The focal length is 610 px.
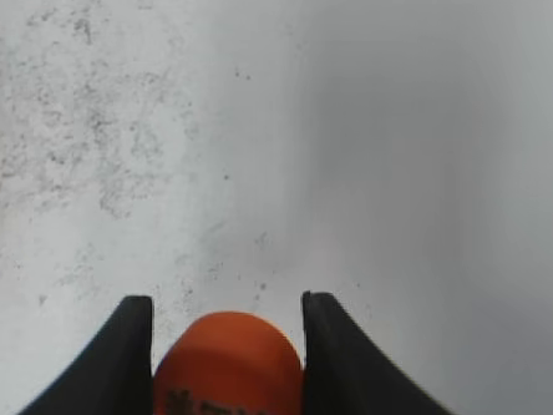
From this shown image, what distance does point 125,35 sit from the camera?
0.172 meters

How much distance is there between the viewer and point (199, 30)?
171 mm

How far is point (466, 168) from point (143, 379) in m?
0.106

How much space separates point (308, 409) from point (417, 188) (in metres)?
0.079

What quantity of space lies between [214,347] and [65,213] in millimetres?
90

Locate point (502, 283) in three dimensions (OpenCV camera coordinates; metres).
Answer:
(0.060, 0.020, 0.168)

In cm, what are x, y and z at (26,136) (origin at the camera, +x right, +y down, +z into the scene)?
(-7.3, -2.1, 17.6)

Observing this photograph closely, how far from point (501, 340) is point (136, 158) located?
11.2 cm

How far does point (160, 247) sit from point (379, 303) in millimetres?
64

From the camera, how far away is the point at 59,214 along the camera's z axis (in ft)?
0.579

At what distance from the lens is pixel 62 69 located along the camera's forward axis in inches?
6.85

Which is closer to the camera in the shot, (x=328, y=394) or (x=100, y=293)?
(x=328, y=394)

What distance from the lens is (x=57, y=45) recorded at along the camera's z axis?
0.174m

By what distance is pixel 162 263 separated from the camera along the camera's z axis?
175mm

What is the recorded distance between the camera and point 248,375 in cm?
10.3

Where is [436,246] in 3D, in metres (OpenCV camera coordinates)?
(0.043, 0.010, 0.169)

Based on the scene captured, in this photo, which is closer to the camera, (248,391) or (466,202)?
(248,391)

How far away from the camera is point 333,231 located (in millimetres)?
171

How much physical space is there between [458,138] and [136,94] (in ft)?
0.294

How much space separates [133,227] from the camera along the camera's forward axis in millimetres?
175

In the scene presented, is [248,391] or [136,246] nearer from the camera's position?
[248,391]
